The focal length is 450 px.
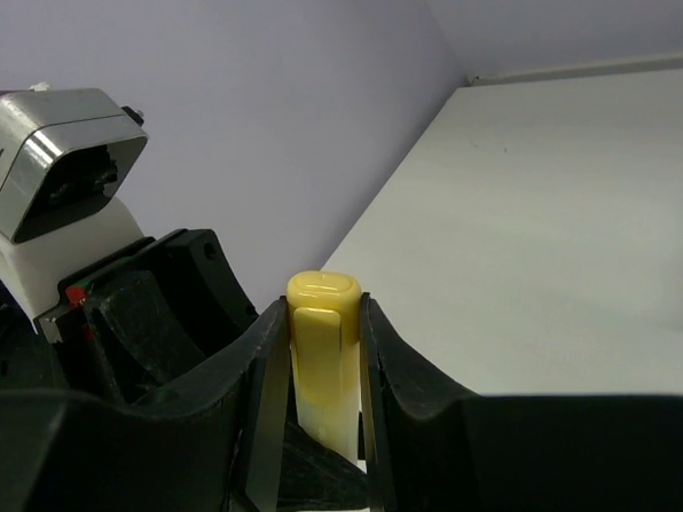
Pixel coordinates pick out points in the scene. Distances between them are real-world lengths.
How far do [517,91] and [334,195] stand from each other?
0.317 metres

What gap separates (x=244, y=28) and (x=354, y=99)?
19.0 centimetres

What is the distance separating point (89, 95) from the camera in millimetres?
143

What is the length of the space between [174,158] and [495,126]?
0.447 meters

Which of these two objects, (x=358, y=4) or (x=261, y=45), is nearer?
(x=261, y=45)

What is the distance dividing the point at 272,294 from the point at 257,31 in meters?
0.372

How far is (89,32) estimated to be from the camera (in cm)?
49.4

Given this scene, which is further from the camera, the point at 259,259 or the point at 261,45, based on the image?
the point at 259,259

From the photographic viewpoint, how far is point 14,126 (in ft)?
0.412

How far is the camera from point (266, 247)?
675 mm

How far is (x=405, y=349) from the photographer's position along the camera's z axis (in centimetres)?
10.1

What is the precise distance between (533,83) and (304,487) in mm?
669

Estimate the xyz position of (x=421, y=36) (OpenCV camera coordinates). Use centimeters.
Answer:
(12.8, -35.4, 72.3)

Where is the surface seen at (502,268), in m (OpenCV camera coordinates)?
(0.176, 0.014, 0.494)

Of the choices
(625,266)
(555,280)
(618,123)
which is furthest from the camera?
(618,123)

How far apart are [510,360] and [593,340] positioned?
2.88 inches

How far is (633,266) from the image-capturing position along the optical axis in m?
0.406

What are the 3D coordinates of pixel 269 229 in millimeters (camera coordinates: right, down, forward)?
(-106, -39, 671)

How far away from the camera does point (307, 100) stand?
65.0cm

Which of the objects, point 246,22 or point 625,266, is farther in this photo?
point 246,22

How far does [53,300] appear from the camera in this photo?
0.481 feet

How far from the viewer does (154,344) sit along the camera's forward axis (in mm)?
147

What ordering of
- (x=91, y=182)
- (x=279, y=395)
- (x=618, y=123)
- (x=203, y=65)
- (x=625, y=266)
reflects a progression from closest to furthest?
(x=279, y=395), (x=91, y=182), (x=625, y=266), (x=618, y=123), (x=203, y=65)
